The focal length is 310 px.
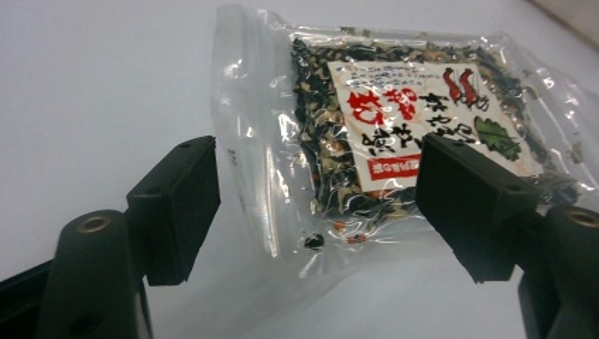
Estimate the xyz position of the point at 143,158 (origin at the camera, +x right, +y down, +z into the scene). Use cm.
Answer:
(-8.7, -0.6, 17.1)

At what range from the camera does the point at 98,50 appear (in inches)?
8.07

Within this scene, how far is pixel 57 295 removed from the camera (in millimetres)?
53

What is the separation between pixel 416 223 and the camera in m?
0.164

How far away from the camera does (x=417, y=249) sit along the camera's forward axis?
0.558 feet

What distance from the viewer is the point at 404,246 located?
17.0 cm

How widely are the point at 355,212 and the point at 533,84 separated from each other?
0.192m

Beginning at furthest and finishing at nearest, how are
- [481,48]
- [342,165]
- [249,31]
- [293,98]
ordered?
[481,48] → [249,31] → [293,98] → [342,165]

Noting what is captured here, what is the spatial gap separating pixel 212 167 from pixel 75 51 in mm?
173

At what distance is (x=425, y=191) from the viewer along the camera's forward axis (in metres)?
0.104

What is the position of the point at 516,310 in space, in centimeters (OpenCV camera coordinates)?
(11.6, 7.5, 16.2)

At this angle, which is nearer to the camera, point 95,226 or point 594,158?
point 95,226

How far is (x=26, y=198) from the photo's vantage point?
0.493 ft

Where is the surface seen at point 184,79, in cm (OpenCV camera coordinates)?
(-7.6, -6.0, 20.4)

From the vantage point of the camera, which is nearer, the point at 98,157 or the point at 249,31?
the point at 98,157

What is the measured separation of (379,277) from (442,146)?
89 millimetres

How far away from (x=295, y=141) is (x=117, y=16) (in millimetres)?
169

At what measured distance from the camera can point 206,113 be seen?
0.193 m

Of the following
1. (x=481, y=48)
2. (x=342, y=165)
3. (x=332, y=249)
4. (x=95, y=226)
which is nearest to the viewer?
(x=95, y=226)

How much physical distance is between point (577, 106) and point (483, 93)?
73 mm

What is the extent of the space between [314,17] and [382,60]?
7.5 cm

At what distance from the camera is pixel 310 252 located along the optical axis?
148 mm
